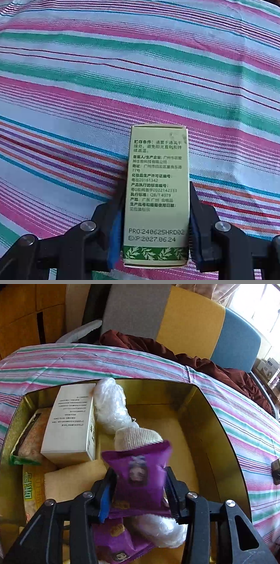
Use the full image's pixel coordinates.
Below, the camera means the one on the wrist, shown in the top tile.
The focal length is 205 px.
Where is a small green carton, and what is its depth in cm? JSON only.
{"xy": [156, 194], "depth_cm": 9.3}
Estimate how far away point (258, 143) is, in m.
0.134
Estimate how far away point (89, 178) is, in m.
0.123
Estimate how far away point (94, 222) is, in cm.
7.7
